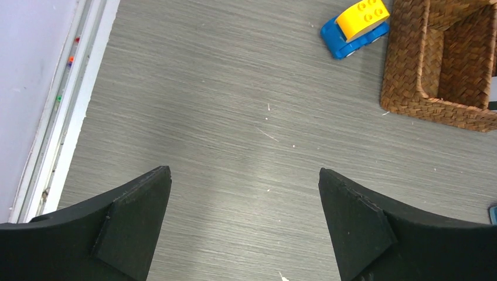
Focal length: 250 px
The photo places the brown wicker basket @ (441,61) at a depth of 401mm.
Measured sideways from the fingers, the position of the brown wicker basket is 312mm right.
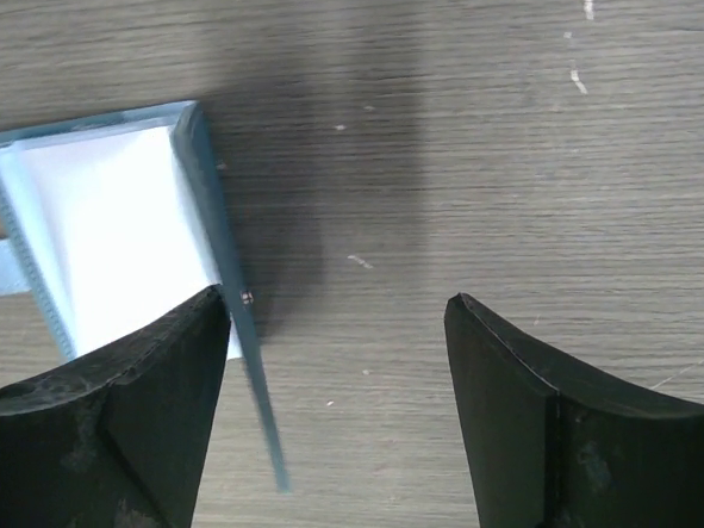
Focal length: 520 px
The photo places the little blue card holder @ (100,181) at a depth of 174mm.
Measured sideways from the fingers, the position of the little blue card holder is 81mm left.
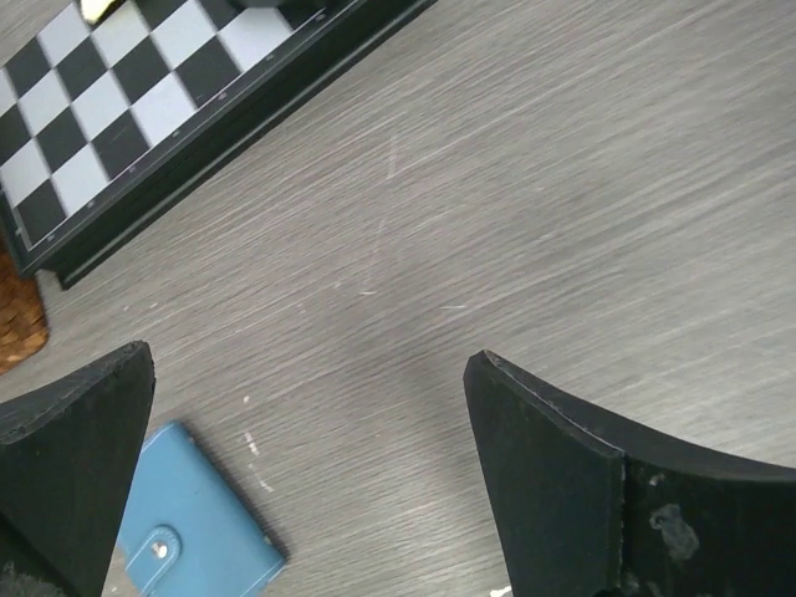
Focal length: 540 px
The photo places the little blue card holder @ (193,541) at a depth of 298mm.
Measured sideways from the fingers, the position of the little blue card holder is 67mm left.
